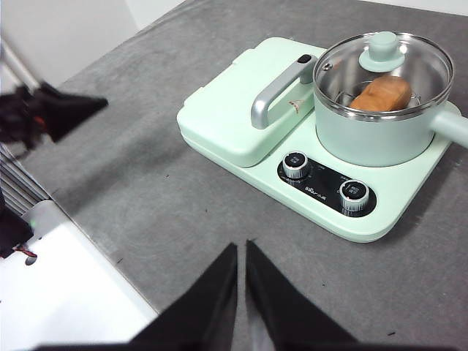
If I flick the lid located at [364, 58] sideways toward whichever left-or-right border of the image is closest, does it go left or right? Right.
Would the lid be cut away before the middle if you cropped the photo bit by bit from its right side? Yes.
